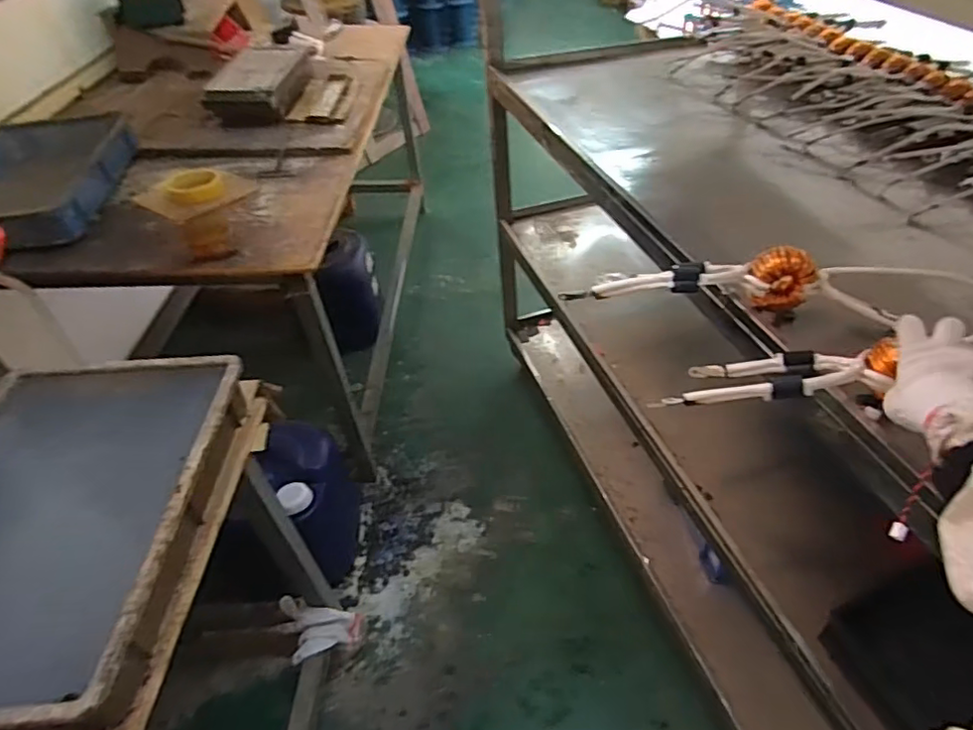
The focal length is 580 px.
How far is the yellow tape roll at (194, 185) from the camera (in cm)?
105.7
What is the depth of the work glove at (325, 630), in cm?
122.7
